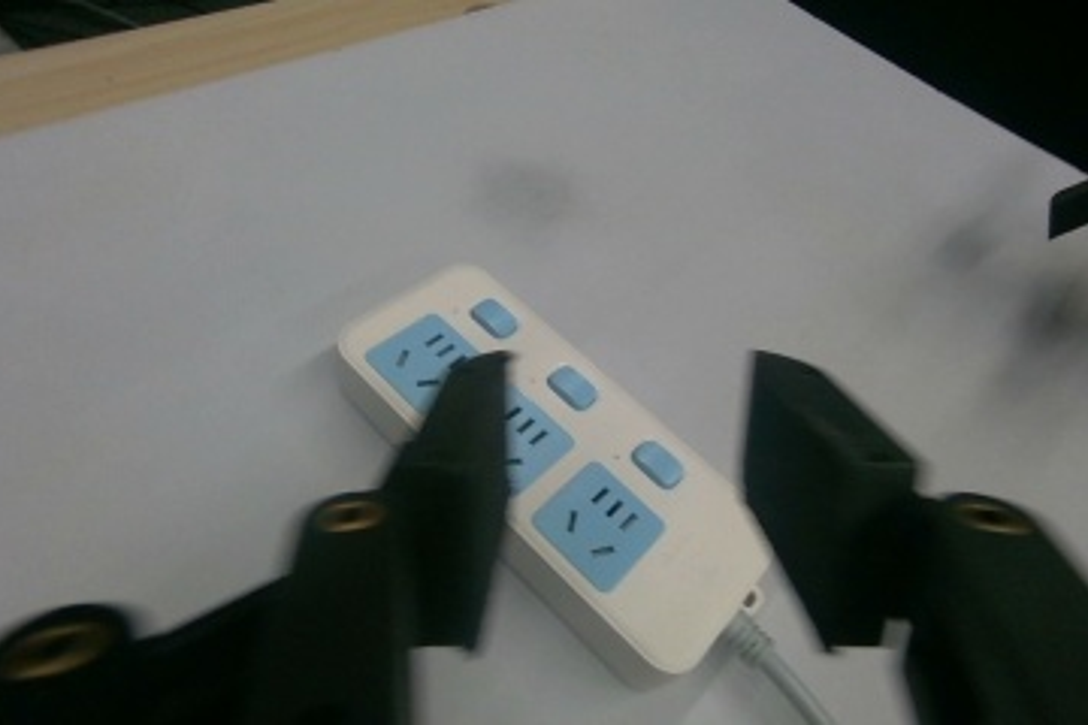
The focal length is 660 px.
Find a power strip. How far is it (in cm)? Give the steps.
Location: (605, 524)
Endpoints: (396, 302), (720, 626)
Size in pixels = sqrt((720 - 396)^2 + (626 - 302)^2) = 458 px
Actual size ≈ 16.3 cm
Distance = focal length * actual size / size in pixels = 660 * 16.3 / 458 = 23.5 cm
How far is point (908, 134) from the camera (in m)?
0.478
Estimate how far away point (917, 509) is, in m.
0.072
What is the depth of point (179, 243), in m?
0.281
